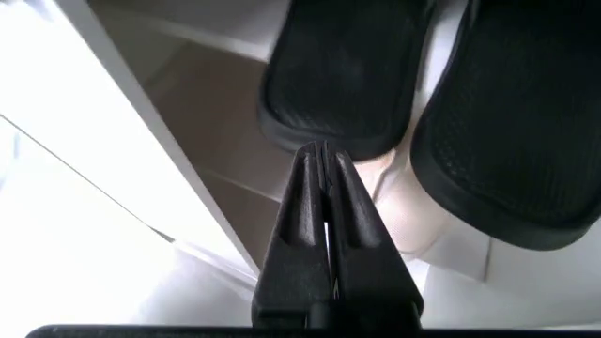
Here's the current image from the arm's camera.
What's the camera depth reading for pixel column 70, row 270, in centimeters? The depth is 78 centimeters.
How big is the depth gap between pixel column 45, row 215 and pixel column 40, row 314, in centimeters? 12 centimeters, approximately.
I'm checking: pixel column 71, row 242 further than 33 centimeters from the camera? Yes.
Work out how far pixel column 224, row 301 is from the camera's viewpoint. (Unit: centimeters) It's 73 centimeters away.
